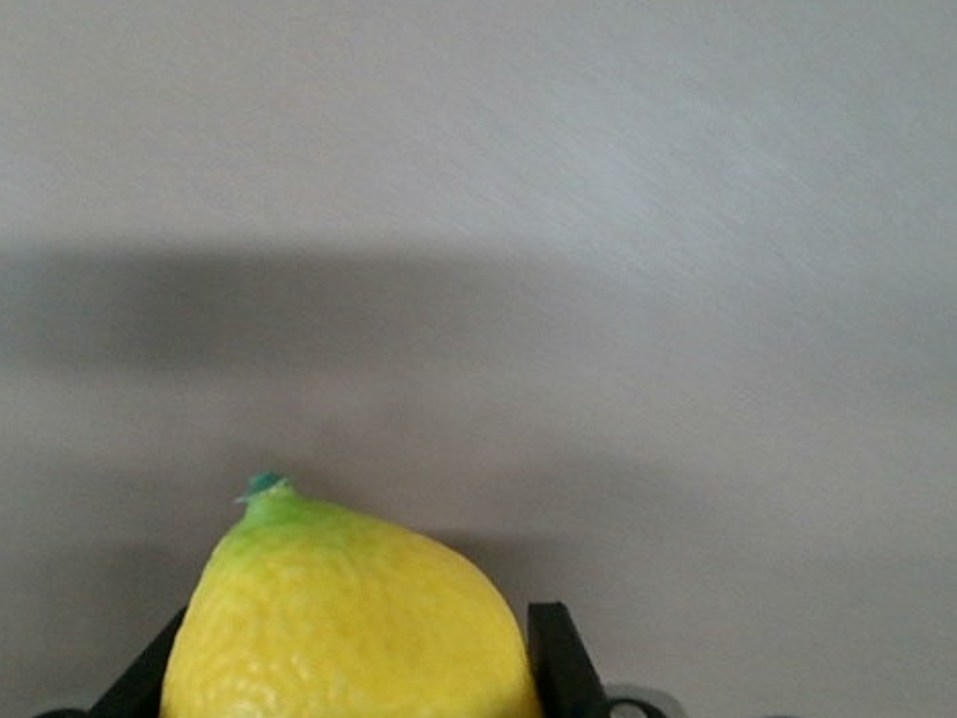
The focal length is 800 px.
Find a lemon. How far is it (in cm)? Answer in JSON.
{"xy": [349, 692], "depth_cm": 10.5}
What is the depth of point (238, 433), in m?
0.189
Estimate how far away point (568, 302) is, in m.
0.181
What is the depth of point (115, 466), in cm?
19.1
